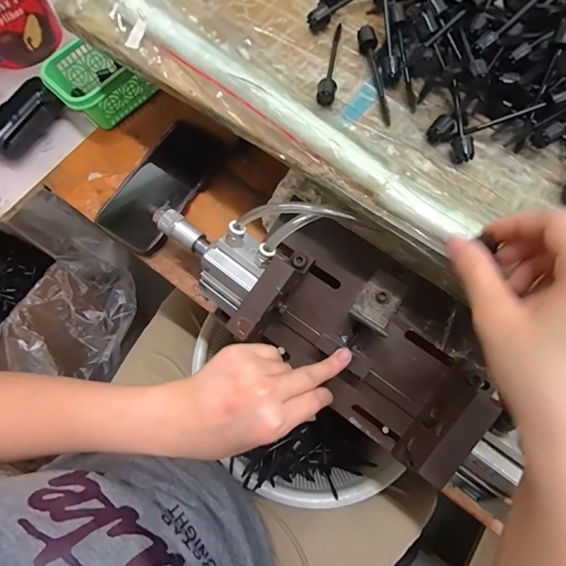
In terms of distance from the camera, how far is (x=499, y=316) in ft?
0.578

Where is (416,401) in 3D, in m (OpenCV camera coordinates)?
(0.120, 0.106, 0.319)

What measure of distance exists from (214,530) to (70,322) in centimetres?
54.6

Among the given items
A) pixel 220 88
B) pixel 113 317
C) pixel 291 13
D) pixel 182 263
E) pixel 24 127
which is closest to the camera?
pixel 220 88

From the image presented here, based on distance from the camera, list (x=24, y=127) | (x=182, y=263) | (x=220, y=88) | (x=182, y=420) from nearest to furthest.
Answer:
(x=182, y=420)
(x=220, y=88)
(x=182, y=263)
(x=24, y=127)

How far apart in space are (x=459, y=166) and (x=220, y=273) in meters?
0.208

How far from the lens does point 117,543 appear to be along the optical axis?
21.2 cm

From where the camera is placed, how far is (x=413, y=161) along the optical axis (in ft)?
0.886

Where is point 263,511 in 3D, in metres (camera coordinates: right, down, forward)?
(-0.025, 0.300, 0.466)

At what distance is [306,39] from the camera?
308mm

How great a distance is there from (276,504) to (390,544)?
0.176m

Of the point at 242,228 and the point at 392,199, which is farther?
the point at 242,228

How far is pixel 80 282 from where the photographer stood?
0.686m

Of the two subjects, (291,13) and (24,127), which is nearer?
(291,13)

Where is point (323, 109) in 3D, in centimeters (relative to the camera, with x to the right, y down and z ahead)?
(3.2, -13.9, 28.3)

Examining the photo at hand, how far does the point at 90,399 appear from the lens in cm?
26.4

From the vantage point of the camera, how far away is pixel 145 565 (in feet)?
0.686

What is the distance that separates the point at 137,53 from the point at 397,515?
65.4 cm

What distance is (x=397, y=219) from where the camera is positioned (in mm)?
251

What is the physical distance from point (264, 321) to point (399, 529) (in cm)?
40.4

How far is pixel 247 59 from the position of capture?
0.967 ft

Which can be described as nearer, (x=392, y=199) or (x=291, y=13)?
(x=392, y=199)

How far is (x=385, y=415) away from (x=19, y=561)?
10.62 inches
